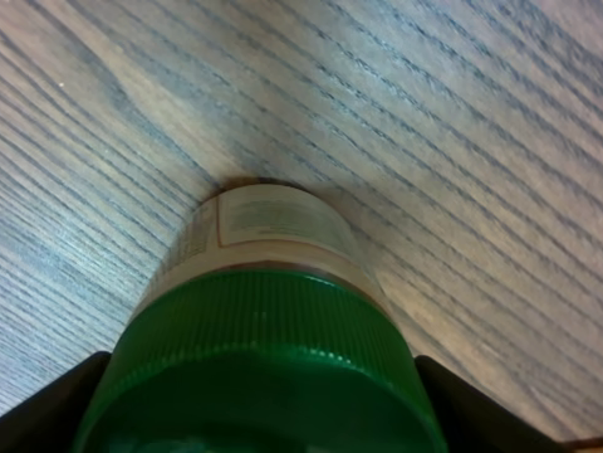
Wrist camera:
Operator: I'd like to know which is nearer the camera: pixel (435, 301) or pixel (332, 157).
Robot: pixel (332, 157)
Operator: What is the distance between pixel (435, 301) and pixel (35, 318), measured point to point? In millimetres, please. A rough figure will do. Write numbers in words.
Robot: one hundred fifty-one millimetres
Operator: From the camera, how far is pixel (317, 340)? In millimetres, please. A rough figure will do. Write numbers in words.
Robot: sixty-five millimetres
